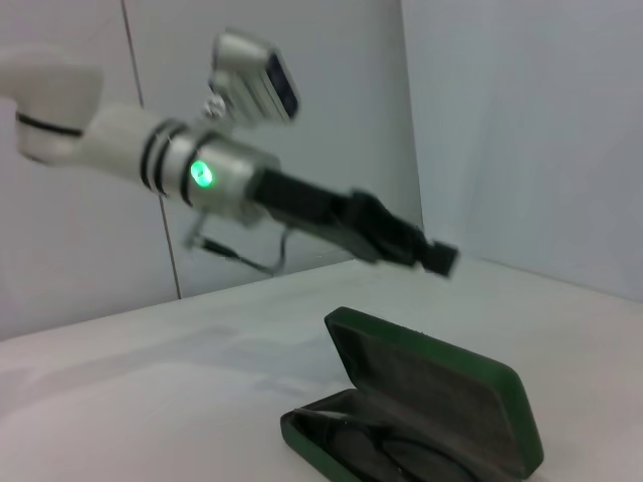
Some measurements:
- camera to the surface at x=416, y=463 distance pls
Reply in plain English.
- About 353 millimetres.
- More than 200 millimetres between the camera and the surface at x=354, y=350? Reply YES or NO.
- YES
- Along the optical axis, what's the offset from the surface at x=567, y=420 to the surface at x=466, y=315? Reply in plain English.
- The surface at x=466, y=315 is farther by 208 millimetres.
